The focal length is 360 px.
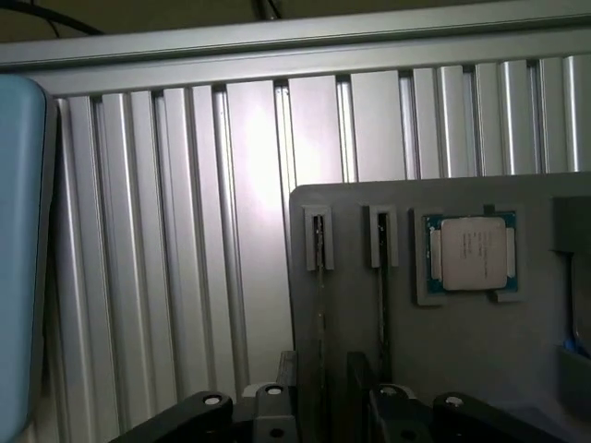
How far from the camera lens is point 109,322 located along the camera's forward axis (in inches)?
9.31

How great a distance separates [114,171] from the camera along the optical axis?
23.4 centimetres

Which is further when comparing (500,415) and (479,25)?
(479,25)

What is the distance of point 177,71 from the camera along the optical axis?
0.757ft

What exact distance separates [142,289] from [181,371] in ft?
0.196

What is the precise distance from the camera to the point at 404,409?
3.71 inches

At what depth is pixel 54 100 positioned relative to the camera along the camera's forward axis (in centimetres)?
23.4

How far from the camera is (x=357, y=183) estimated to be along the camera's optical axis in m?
0.224

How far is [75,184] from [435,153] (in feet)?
0.764

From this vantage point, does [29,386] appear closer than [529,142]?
Yes

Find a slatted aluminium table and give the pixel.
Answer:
(184, 231)

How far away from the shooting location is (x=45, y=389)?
0.238 meters

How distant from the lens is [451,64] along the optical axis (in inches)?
8.99

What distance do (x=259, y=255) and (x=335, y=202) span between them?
5.9cm

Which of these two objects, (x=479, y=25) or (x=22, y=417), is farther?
(x=479, y=25)

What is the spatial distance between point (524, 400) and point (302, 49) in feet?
0.864

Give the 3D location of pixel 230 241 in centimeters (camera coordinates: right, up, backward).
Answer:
(-4.2, -1.0, -23.6)

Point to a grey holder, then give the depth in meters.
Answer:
(462, 351), 0.224 meters

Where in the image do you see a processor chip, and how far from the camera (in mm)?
[469,250], 209 mm

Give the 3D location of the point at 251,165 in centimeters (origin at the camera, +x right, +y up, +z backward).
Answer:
(-2.8, 3.8, -23.2)
